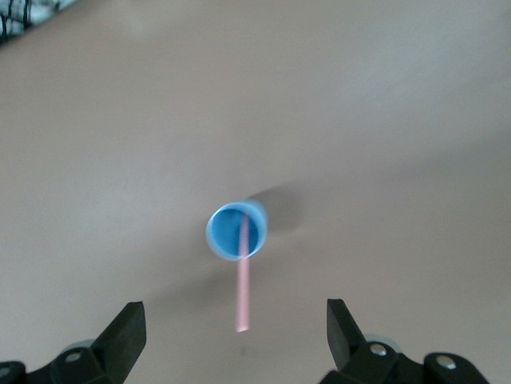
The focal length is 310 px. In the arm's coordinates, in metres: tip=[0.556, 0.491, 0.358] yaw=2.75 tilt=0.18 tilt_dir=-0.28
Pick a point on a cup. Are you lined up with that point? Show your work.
Cup: at (236, 232)
Spot straight below the gripper: (288, 199)
Error right in the image ≈ -0.080 m
Error up in the image ≈ -0.048 m
Image right, in the arm's axes = (cos(yaw), sin(yaw)) = (cos(2.75), sin(2.75)) = (-0.924, 0.382)
Image up, in the arm's axes = (-sin(yaw), cos(yaw)) = (-0.382, -0.924)
Move = error right × image right + error up × image up = -0.080 × (-0.924, 0.382) + (-0.048) × (-0.382, -0.924) = (0.092, 0.014) m
Goal = tip + move = (0.556, 0.491) + (0.092, 0.014) = (0.648, 0.505) m
Length of the move = √(0.092² + 0.014²) = 0.093 m
Lined up (within 0.02 m)? 0.093 ≥ 0.02, so no
